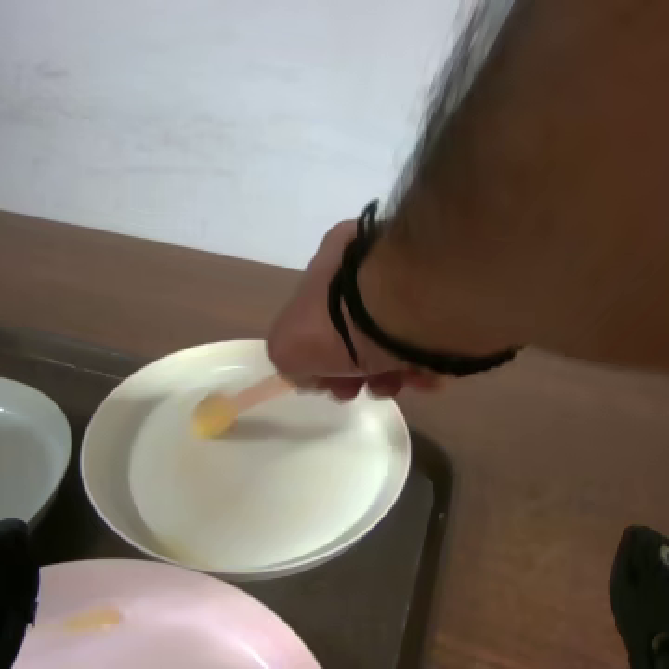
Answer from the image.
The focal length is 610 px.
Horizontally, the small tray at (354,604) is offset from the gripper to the right.
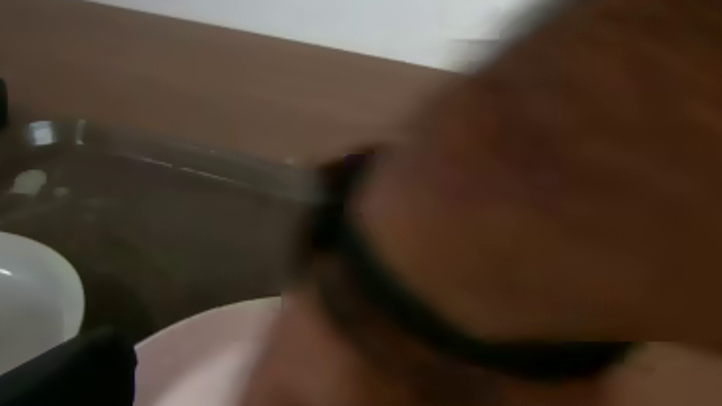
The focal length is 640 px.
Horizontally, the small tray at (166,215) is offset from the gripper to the left.
